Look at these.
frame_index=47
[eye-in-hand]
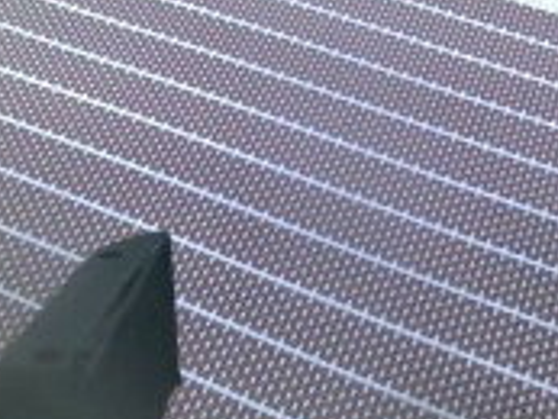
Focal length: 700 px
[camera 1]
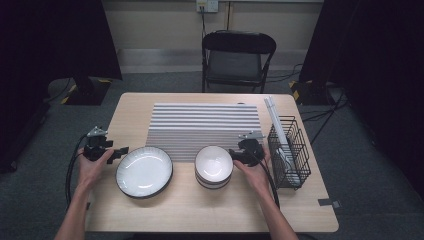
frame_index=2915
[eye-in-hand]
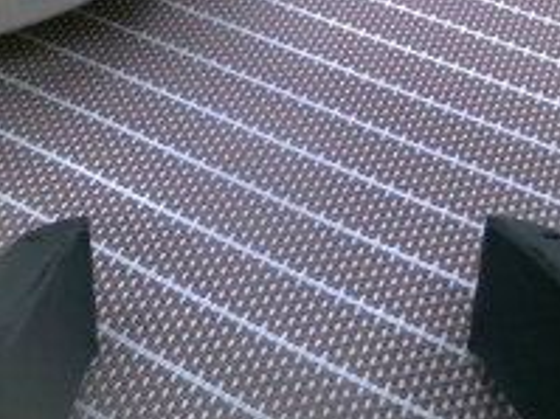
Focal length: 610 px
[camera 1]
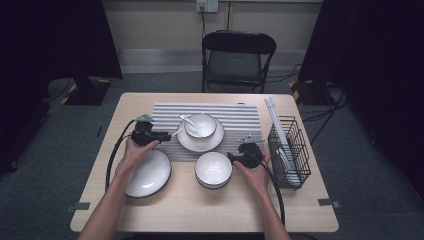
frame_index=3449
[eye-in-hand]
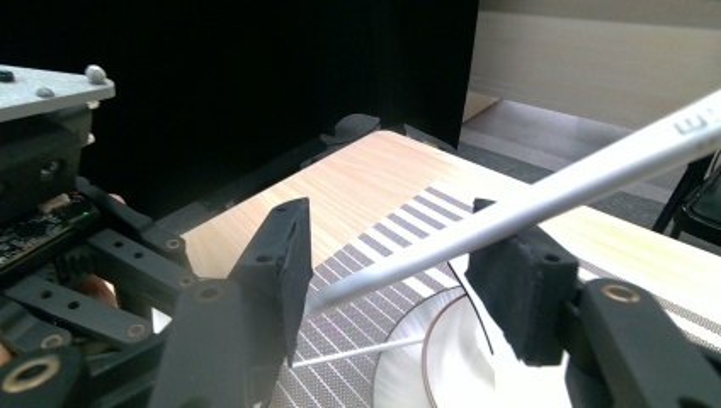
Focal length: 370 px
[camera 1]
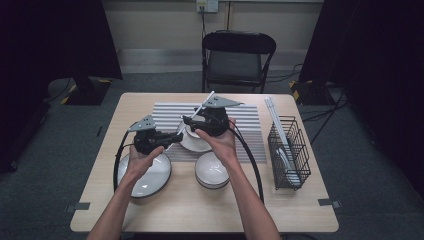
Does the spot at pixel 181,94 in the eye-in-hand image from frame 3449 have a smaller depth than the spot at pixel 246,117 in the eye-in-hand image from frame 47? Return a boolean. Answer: false
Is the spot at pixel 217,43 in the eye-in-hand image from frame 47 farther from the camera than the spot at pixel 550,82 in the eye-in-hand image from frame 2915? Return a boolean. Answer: true
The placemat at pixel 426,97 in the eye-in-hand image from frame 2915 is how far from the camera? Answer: around 13.8 centimeters
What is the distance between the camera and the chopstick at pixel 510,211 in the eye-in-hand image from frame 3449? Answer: around 7.7 centimeters
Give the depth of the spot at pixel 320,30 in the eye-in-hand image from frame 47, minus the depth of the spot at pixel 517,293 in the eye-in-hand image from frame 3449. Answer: 10.7 centimeters
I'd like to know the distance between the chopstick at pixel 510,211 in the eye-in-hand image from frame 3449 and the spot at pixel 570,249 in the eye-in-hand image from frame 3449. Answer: around 33.5 centimeters
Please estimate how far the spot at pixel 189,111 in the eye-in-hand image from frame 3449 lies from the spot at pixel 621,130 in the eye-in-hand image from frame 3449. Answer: around 185.7 centimeters
